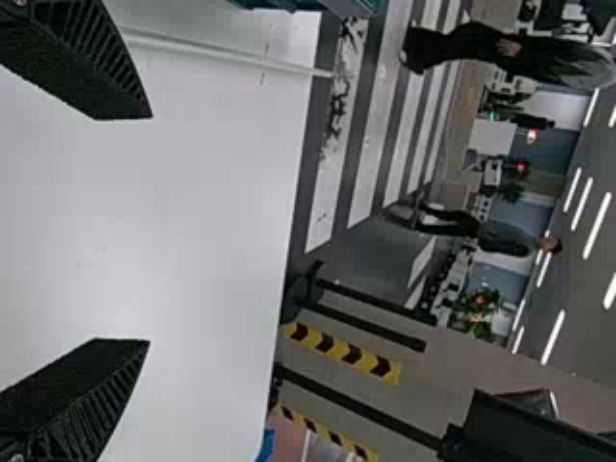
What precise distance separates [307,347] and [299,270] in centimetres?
51.5

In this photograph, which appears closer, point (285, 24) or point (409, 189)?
point (285, 24)

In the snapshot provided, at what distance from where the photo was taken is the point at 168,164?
0.436 metres

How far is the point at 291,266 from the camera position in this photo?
264.1 cm

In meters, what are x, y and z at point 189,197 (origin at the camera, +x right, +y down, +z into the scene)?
(-0.137, -0.039, 0.480)

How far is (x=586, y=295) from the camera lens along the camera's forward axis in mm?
6823

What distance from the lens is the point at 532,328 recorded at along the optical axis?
10.367 meters

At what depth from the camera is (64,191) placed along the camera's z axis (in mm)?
343

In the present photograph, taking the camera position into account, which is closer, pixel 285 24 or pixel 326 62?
pixel 285 24

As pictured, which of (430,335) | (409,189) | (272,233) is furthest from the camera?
(409,189)

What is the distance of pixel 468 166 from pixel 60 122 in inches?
373.49

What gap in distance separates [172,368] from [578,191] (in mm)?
11812

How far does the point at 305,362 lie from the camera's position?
2.799 m

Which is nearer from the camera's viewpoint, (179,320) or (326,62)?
(179,320)

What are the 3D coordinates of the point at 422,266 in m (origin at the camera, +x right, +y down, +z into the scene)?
(2.201, 0.685, 8.079)

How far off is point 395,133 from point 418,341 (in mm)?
2125

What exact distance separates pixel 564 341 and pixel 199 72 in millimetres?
8379

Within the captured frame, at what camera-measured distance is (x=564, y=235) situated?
1022.0 centimetres

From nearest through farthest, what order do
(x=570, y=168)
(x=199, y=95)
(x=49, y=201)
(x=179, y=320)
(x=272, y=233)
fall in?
(x=49, y=201) < (x=199, y=95) < (x=179, y=320) < (x=272, y=233) < (x=570, y=168)

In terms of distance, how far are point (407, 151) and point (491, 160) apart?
9.501 metres

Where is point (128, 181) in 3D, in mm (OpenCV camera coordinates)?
(-173, -47, 397)

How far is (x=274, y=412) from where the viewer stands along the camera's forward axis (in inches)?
117.38

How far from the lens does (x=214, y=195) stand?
0.520 m
